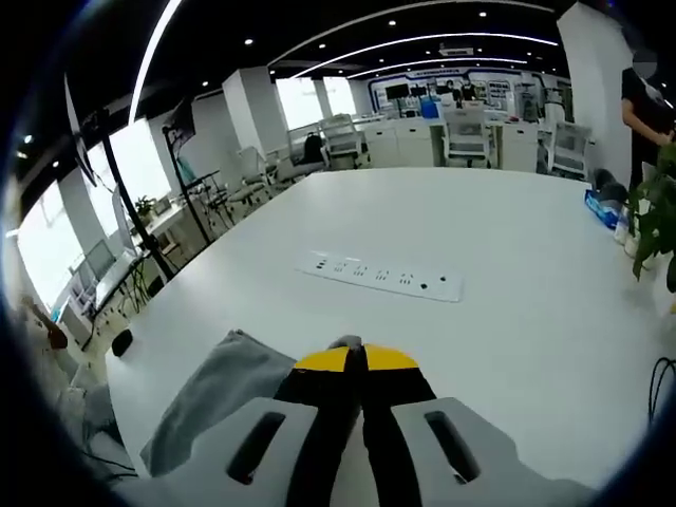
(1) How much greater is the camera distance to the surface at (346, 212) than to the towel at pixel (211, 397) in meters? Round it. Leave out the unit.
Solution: 0.38
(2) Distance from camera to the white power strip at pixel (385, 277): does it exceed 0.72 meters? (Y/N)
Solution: N
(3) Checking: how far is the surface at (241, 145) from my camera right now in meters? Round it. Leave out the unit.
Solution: 3.87
